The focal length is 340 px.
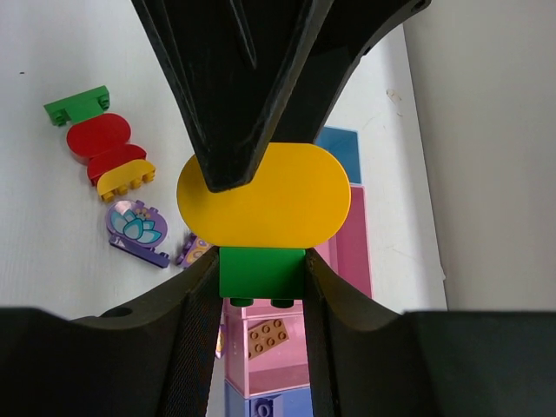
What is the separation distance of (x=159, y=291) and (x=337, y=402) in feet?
0.175

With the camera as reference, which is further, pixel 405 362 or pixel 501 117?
pixel 501 117

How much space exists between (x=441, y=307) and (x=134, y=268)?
1.533 ft

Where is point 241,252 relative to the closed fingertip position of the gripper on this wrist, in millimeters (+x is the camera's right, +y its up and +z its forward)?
(-7, 2, -23)

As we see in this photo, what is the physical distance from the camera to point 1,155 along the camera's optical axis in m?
0.340

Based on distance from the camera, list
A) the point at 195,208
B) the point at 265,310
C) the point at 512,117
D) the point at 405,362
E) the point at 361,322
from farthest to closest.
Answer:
the point at 512,117, the point at 265,310, the point at 195,208, the point at 361,322, the point at 405,362

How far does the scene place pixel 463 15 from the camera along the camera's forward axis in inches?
21.00

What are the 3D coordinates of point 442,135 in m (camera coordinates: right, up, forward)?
(0.277, 0.132, 0.570)

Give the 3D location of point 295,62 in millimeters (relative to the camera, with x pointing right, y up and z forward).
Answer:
(5, 40, 91)

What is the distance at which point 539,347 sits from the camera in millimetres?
33

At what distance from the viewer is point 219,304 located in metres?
0.128

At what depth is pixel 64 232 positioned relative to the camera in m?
0.352

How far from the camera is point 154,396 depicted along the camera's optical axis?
0.219 feet

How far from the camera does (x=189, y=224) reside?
12.3cm

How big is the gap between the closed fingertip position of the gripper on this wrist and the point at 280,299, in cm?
2.6

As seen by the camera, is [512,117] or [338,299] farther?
[512,117]

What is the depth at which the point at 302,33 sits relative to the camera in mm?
87

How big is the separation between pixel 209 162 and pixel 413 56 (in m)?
0.650

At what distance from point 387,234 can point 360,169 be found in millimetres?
146

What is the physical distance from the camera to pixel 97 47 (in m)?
0.399

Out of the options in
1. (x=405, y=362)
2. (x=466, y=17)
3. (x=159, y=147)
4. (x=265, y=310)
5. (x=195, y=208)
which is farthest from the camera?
(x=466, y=17)

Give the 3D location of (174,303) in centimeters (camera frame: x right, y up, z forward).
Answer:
(-2.5, -2.2, 8.3)

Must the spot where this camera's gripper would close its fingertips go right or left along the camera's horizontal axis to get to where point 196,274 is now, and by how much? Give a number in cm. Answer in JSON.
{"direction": "left", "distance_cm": 1.9}

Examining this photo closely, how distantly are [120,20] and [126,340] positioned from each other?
0.479m

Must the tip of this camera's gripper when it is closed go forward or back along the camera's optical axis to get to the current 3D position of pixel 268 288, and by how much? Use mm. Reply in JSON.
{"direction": "back", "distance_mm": 22}

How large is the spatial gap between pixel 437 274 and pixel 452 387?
1.924ft
